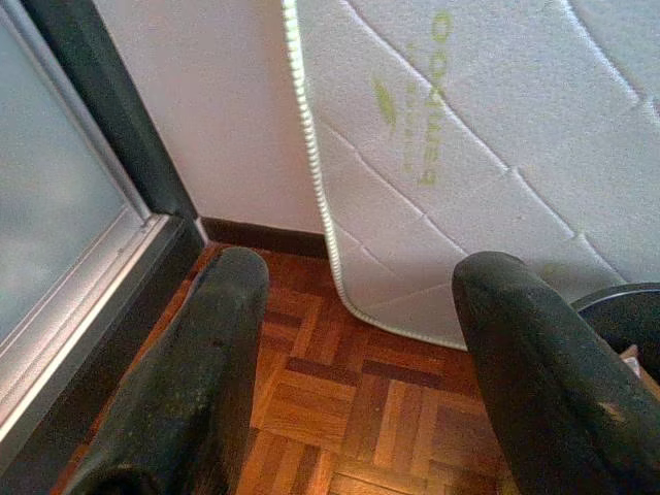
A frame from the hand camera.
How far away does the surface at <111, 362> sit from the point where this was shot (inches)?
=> 27.0
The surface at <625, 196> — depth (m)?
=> 0.367
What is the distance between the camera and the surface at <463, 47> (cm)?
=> 31.4
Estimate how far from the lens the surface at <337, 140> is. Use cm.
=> 41.7
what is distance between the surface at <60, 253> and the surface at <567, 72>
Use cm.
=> 72.2
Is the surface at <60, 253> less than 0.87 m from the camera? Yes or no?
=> Yes
